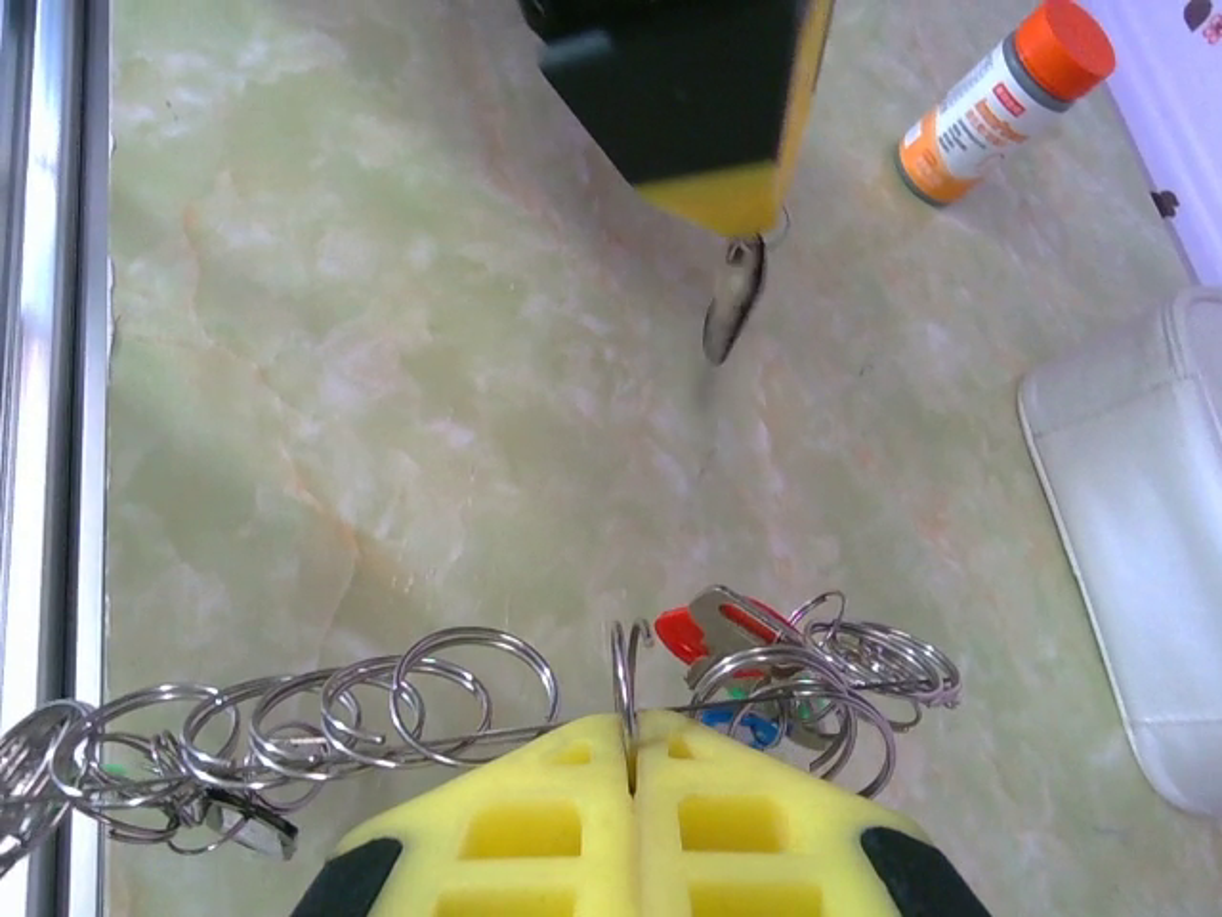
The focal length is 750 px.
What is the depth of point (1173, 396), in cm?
35.1
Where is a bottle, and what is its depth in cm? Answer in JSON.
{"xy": [1054, 58], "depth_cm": 37.2}
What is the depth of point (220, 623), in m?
0.231
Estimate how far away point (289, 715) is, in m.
0.231
